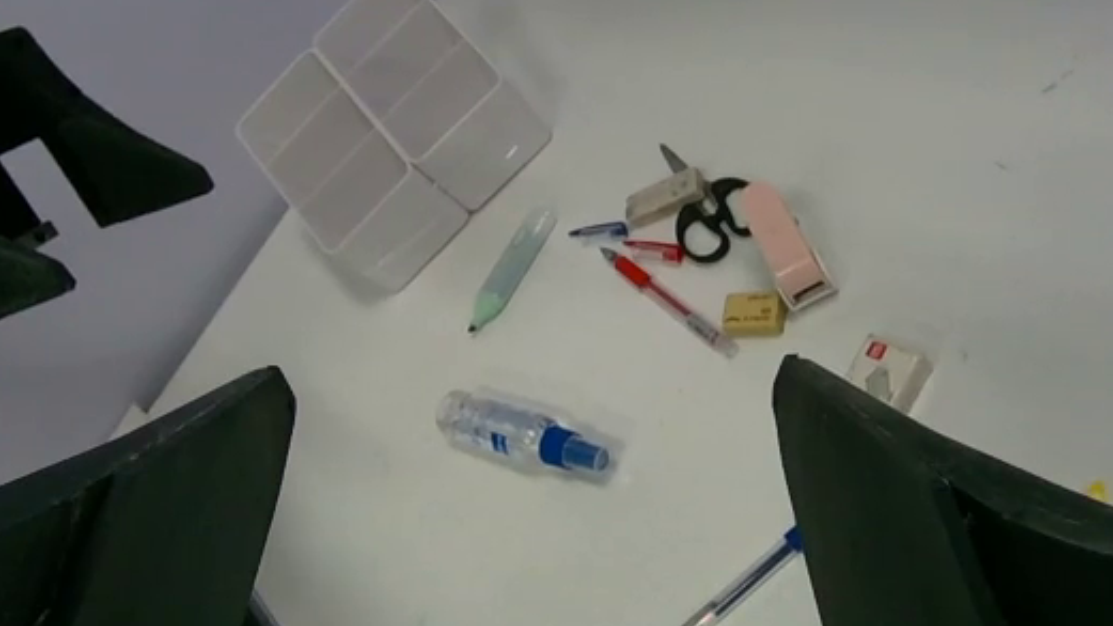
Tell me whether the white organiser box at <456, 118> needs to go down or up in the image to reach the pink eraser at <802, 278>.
Down
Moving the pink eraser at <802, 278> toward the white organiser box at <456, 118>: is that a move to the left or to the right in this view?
Left
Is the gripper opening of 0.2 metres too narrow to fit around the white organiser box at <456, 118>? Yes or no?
No
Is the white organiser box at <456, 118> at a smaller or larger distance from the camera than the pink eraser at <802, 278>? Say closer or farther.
Farther
